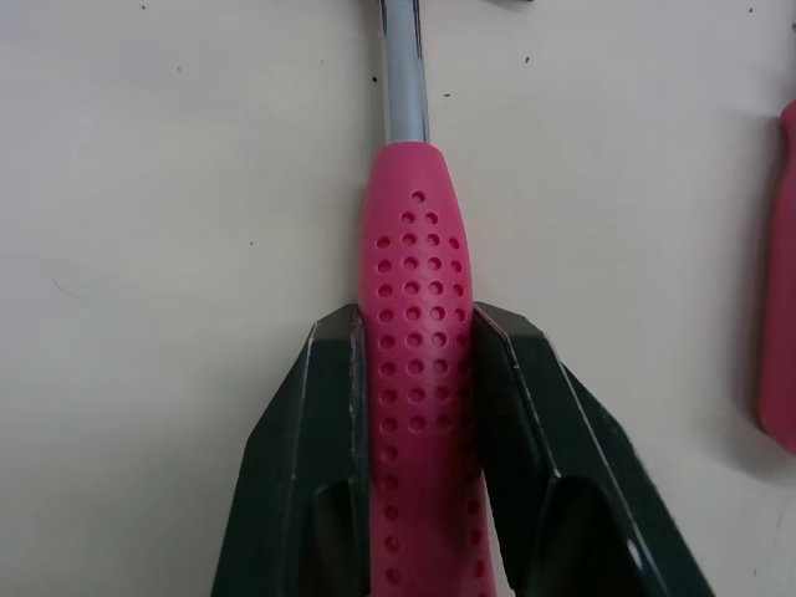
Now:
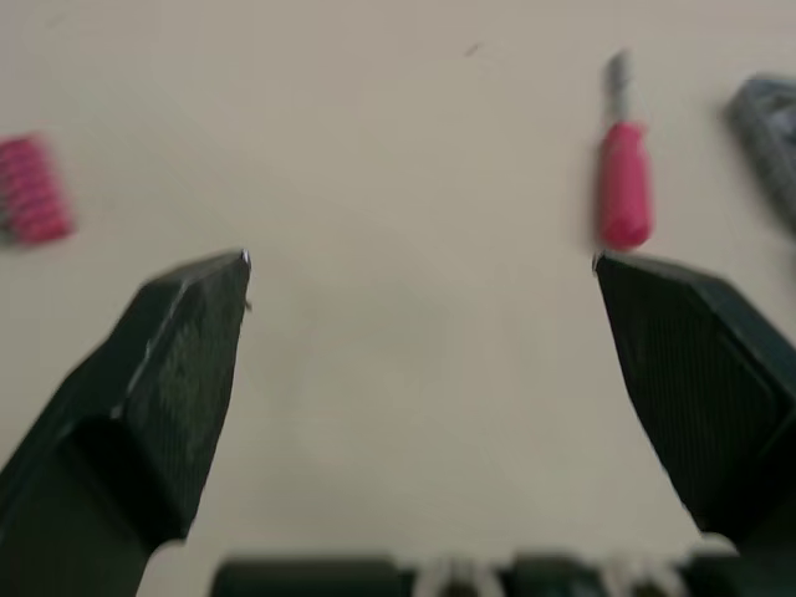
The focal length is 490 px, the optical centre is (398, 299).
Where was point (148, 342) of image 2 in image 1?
on the gripper
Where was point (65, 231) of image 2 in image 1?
out of view
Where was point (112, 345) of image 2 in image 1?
on the gripper
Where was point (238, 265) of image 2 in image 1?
on the gripper
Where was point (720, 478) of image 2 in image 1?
on the gripper
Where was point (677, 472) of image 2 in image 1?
on the gripper
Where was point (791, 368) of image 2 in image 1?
on the gripper
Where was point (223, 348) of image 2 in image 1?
on the gripper
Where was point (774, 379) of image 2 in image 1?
on the gripper
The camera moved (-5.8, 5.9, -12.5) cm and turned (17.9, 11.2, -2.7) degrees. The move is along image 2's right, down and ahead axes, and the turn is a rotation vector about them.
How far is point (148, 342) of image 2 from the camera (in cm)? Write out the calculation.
Match in image 1: it moves with the camera, so can't triangulate
Depth by eye ≈ 5.9 cm
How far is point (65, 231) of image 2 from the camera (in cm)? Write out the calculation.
Match in image 1: out of view, so can't triangulate
Depth by eye ≈ 19.8 cm
